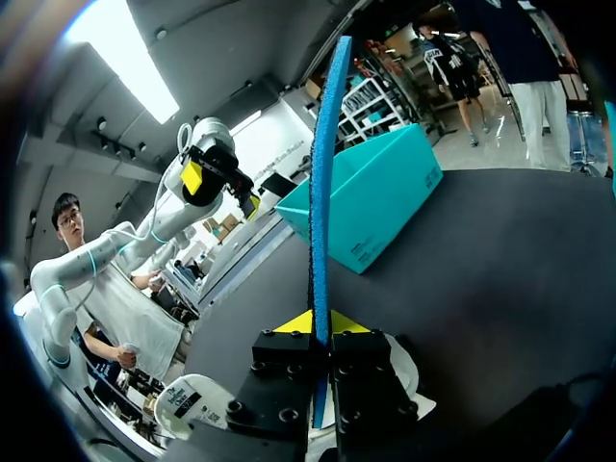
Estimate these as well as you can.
### Between the insole at column 322, row 173 and point column 213, row 241, which is at greater depth?
Point column 213, row 241.

### What distance is point column 286, row 232 from the camera at? Give it in cm.
85.3cm.

### Checking: how far is point column 346, row 135 from my camera right now? Give it in cm.
433.5cm.

### Tell me the distance from the camera to point column 411, row 327. Give it in cm.
20.3cm.

### Find the distance between point column 354, row 159 and the camera. Give it in cm.
61.7cm.

### Distance of point column 260, row 133 from the lens? Give it in cm.
417.3cm.

